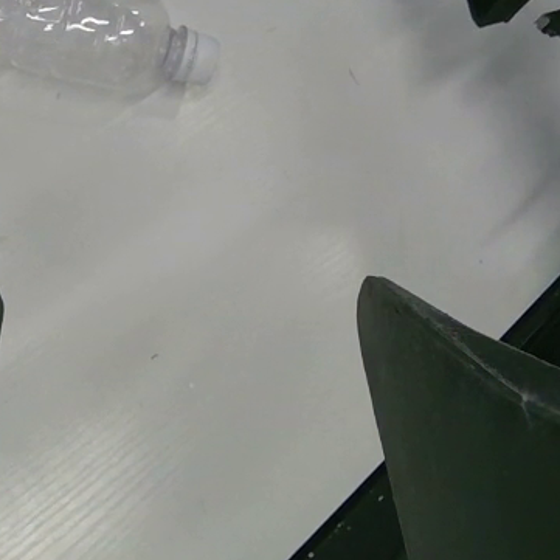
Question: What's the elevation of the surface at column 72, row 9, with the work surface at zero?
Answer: It's 0.058 metres up.

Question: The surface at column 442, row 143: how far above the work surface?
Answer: It's 0.000 metres up.

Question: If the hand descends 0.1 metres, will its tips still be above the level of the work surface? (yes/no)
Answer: Yes.

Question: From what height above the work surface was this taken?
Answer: The camera is at 0.388 metres.

